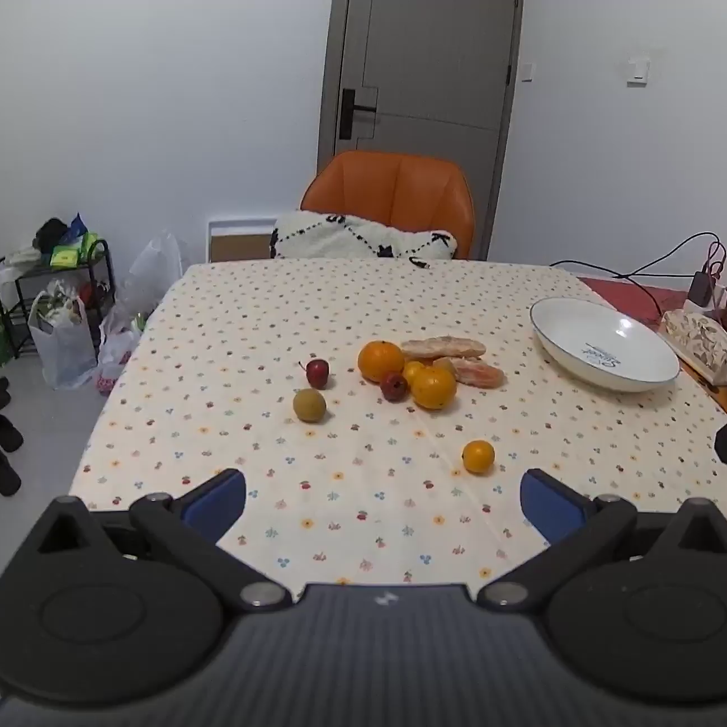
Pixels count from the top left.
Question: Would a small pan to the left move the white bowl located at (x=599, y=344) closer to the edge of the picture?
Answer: yes

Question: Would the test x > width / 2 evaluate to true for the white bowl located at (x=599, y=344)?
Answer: yes

